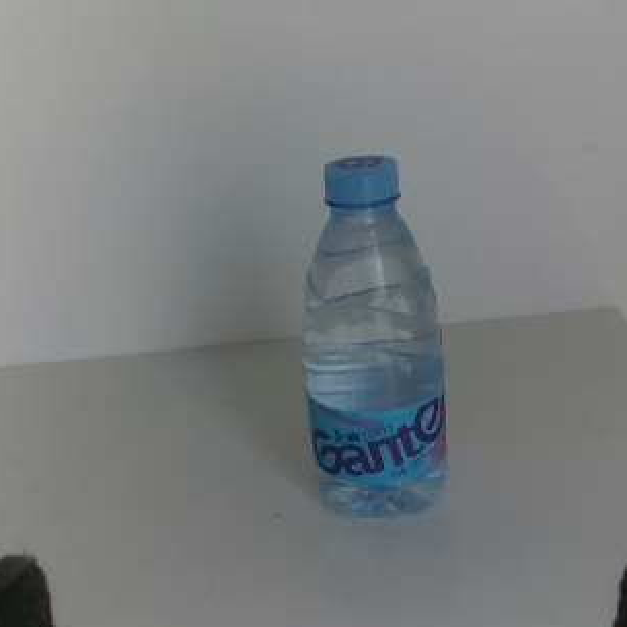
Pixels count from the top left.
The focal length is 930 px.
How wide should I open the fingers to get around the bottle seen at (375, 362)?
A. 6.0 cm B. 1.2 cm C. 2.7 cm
A
